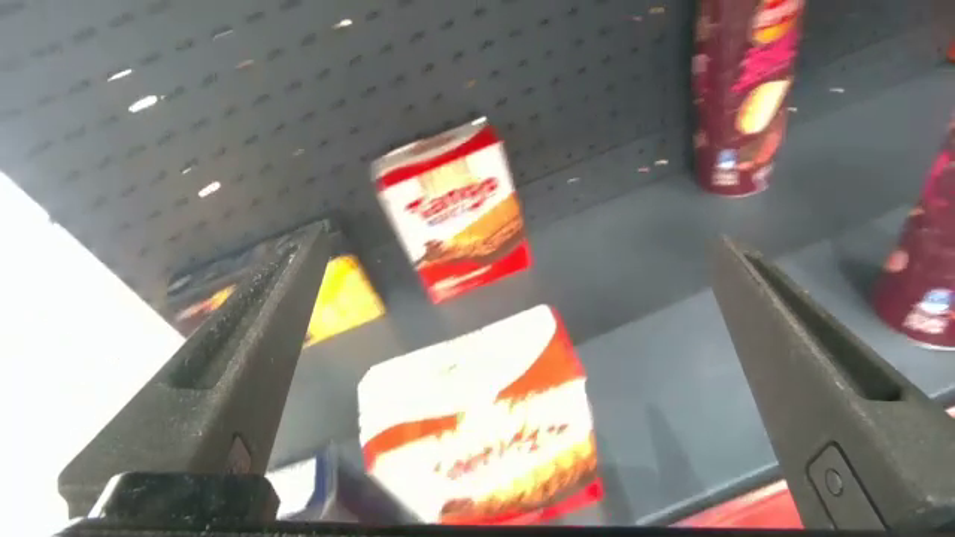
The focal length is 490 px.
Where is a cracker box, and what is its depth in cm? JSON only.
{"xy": [442, 178], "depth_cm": 37.1}
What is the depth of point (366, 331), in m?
0.452
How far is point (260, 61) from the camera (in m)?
0.331
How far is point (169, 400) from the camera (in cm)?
7.3
